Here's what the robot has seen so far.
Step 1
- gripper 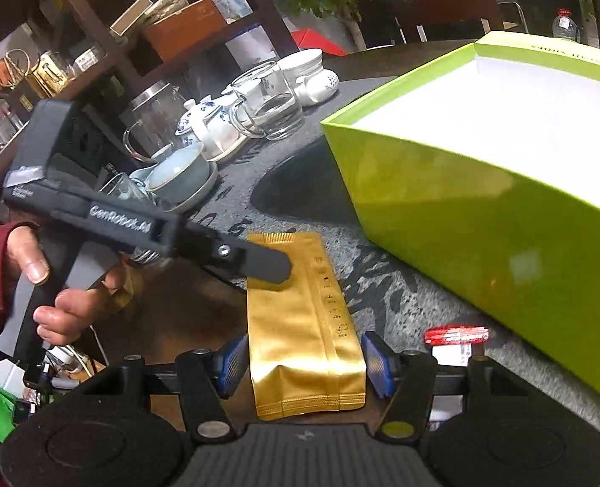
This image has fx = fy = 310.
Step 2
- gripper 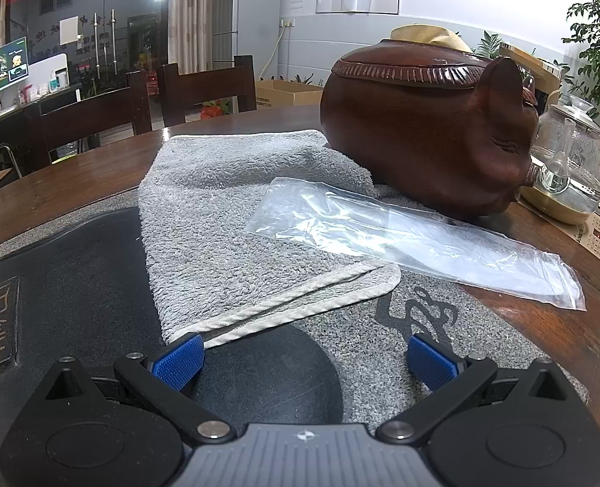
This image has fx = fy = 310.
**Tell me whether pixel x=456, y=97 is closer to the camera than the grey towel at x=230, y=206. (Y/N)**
Y

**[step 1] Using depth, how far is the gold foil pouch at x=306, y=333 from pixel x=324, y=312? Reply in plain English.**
approx 0.6 inches

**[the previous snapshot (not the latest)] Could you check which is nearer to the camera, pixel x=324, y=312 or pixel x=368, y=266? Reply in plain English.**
The nearer one is pixel x=324, y=312.

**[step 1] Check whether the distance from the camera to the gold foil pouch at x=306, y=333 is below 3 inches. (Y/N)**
N

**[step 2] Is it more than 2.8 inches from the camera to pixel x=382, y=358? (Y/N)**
Y

